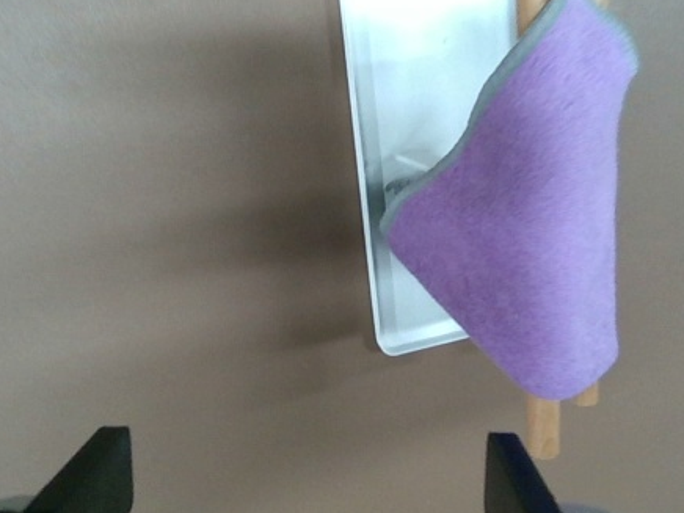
Please tell me the depth of the towel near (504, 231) as seen from the camera.
1. 65.2 centimeters
2. 23.9 centimeters
3. 107.6 centimeters
4. 39.5 centimeters
Answer: 2.
Left or right: where is the towel relative to the jaws?
1. left
2. right
Answer: 2.
Up-down offset from the TCP line to the towel, per the wrist camera?
1. up 5.8 centimeters
2. down 5.8 centimeters
Answer: 1.
